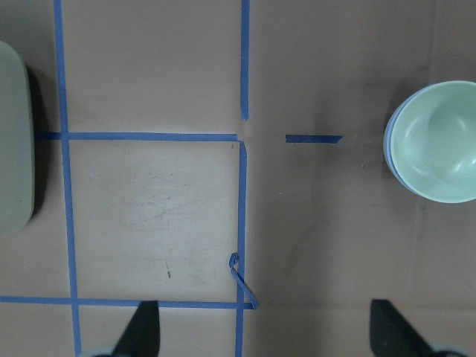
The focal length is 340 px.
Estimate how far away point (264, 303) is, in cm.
49.2
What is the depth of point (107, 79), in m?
0.447
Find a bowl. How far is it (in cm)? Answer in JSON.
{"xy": [430, 132], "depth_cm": 44.4}
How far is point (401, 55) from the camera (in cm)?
43.7
